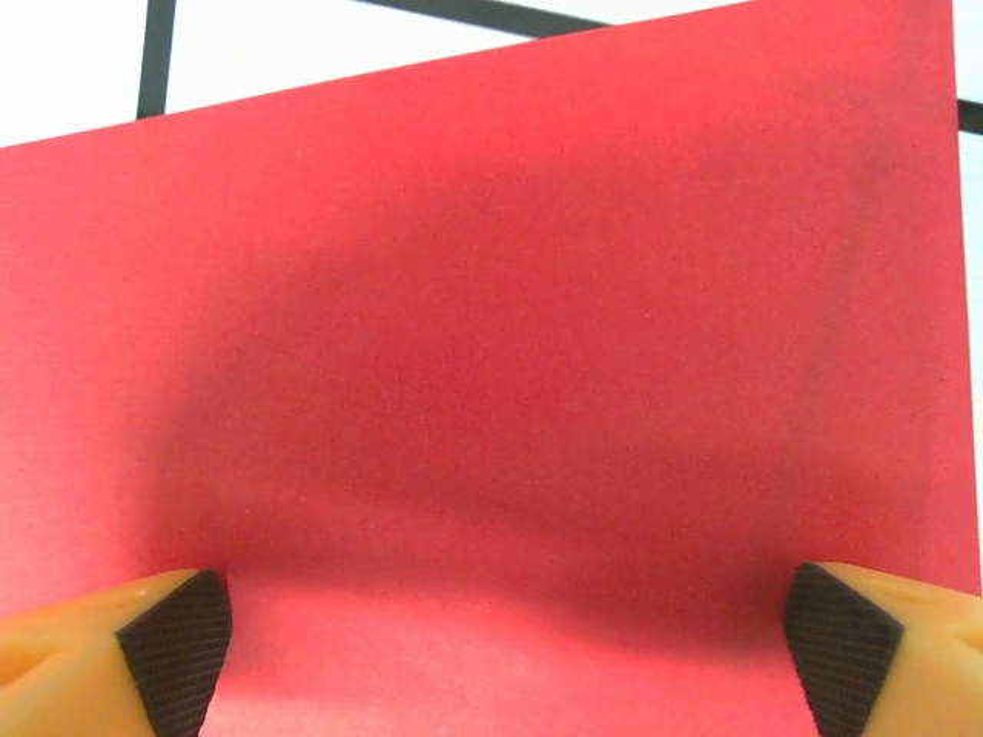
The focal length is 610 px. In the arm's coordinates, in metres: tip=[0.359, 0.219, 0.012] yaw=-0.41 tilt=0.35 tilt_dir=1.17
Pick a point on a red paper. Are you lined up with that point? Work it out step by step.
Red paper: at (507, 356)
Spot straight below the gripper: (504, 593)
Error right in the picture ≈ 0.001 m
Error up in the picture ≈ 0.038 m
Picture right, in the arm's axes = (cos(yaw), sin(yaw)) = (cos(-0.41), sin(-0.41)) = (0.917, -0.399)
Picture up, in the arm's axes = (-sin(yaw), cos(yaw)) = (0.399, 0.917)
Move = error right × picture right + error up × picture up = 0.001 × (0.917, -0.399) + 0.038 × (0.399, 0.917) = (0.016, 0.034) m
Goal = tip + move = (0.359, 0.219) + (0.016, 0.034) = (0.375, 0.253) m
Distance to move = √(0.016² + 0.034²) = 0.038 m
Lined up (within 0.02 m)? 0.038 ≥ 0.02, so no
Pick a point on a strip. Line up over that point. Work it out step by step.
Strip: at (155, 69)
Spot straight below the gripper: (504, 593)
Error right in the picture ≈ -0.046 m
Error up in the picture ≈ 0.078 m
Picture right, in the arm's axes = (cos(yaw), sin(yaw)) = (cos(-0.41), sin(-0.41)) = (0.917, -0.399)
Picture up, in the arm's axes = (-sin(yaw), cos(yaw)) = (0.399, 0.917)
Move = error right × picture right + error up × picture up = -0.046 × (0.917, -0.399) + 0.078 × (0.399, 0.917) = (-0.011, 0.090) m
Goal = tip + move = (0.359, 0.219) + (-0.011, 0.090) = (0.348, 0.309) m
Distance to move = √((-0.011)² + 0.090²) = 0.091 m
Lined up already (within 0.02 m)? 0.091 ≥ 0.02, so no
